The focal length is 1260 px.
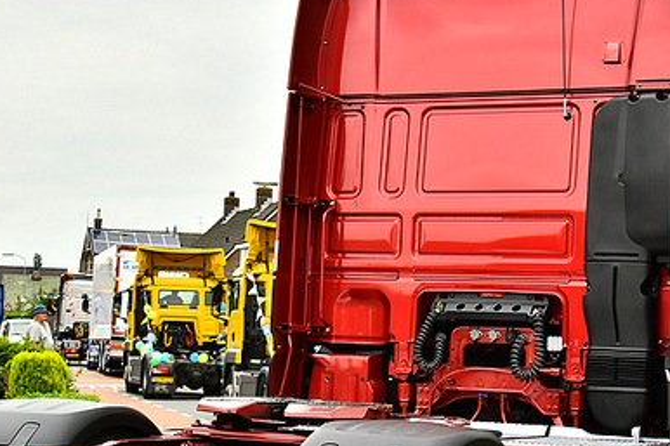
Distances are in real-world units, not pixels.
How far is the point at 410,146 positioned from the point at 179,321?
22.5 metres

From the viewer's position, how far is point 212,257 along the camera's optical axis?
30.5m

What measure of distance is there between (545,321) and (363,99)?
5.67 ft

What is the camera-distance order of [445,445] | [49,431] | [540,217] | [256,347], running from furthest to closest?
[256,347] > [540,217] > [49,431] > [445,445]

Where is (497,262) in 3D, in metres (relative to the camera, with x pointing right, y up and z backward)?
(0.89, -0.22, -6.91)

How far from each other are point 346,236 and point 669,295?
72.6 inches

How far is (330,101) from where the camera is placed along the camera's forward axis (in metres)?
7.48

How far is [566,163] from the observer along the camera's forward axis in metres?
6.92

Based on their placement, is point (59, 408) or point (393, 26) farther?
point (393, 26)

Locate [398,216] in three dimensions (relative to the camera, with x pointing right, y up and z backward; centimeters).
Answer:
(36, 4, -719)

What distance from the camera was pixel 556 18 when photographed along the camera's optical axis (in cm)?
720

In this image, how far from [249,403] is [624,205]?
2357mm

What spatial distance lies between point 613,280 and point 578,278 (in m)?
0.19

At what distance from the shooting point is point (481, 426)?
5650mm

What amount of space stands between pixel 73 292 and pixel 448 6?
4772 cm

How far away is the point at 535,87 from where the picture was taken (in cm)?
710

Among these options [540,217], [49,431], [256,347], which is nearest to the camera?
[49,431]

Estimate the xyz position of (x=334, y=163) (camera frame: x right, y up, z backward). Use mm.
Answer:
(-5, 347, -7402)

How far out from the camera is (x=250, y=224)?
20569mm

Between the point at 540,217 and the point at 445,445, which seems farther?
the point at 540,217

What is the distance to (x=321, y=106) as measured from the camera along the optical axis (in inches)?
293

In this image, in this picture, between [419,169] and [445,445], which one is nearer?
[445,445]

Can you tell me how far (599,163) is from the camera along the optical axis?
6.82 metres
